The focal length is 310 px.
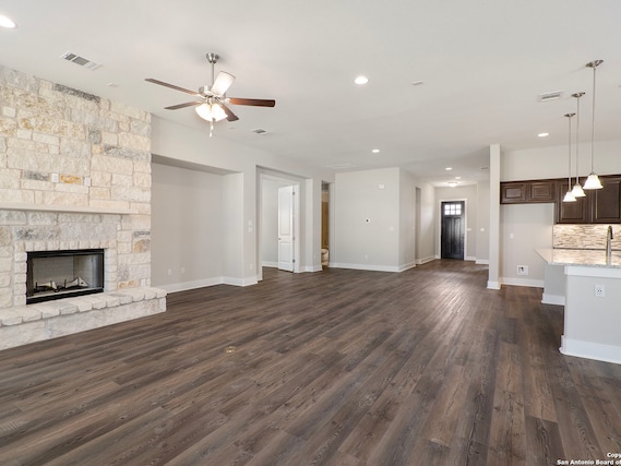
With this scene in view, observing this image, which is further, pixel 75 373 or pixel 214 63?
pixel 214 63

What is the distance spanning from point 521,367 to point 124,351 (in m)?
3.82

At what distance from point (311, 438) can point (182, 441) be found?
761 millimetres

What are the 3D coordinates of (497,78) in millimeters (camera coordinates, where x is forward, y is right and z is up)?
(3670, 2157, 1794)

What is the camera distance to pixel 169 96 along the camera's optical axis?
424cm

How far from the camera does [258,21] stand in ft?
8.88

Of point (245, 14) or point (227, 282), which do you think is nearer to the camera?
point (245, 14)

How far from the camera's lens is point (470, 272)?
9.01 m

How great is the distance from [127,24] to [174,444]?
10.9 feet

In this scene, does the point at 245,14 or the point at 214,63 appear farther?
the point at 214,63

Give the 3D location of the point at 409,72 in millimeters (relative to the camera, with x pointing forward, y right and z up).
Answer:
(3569, 1120, 1815)

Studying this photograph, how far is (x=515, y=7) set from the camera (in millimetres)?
2511

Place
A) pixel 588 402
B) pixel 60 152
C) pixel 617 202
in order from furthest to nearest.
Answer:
pixel 617 202
pixel 60 152
pixel 588 402

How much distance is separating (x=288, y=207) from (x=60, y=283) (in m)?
5.62

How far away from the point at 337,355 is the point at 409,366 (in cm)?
69

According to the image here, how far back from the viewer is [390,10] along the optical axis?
2562mm

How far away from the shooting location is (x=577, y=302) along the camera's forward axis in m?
3.21

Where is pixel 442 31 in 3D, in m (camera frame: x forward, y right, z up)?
(2.82, 1.18, 1.80)

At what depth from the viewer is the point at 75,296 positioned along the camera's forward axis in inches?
160

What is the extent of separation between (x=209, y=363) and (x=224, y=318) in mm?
1466

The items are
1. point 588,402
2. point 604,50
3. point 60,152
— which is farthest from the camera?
point 60,152

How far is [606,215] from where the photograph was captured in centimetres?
600

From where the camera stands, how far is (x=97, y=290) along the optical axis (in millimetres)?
4304
